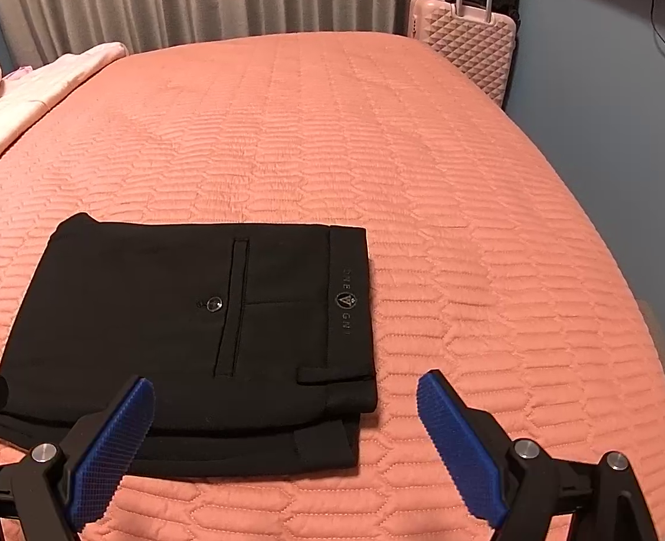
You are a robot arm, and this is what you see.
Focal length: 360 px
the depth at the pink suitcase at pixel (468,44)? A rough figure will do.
Around 119 centimeters
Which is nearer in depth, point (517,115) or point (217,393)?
Point (217,393)
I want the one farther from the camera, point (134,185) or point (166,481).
Point (134,185)
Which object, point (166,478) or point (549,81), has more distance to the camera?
Point (549,81)
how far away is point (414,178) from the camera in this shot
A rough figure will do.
Around 51 centimeters
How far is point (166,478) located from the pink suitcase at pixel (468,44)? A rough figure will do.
Around 159 centimeters
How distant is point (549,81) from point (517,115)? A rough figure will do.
Around 27 centimeters
